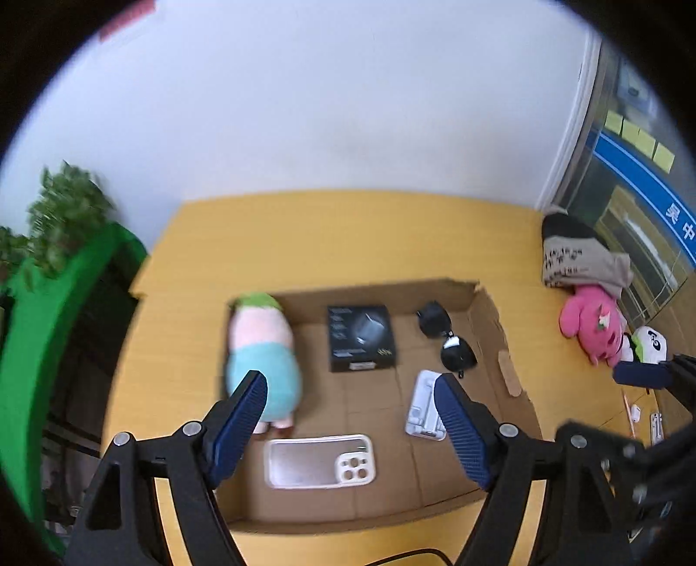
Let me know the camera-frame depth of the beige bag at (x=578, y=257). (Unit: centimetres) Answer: Roughly 50.5 cm.
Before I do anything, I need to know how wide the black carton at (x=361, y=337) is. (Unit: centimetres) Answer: I'd estimate 10.0 cm.
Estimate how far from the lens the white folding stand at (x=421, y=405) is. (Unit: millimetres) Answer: It's 369 mm away.
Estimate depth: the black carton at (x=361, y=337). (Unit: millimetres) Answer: Maybe 403 mm.
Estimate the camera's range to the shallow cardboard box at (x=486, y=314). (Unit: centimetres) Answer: It's 42.8 cm away.
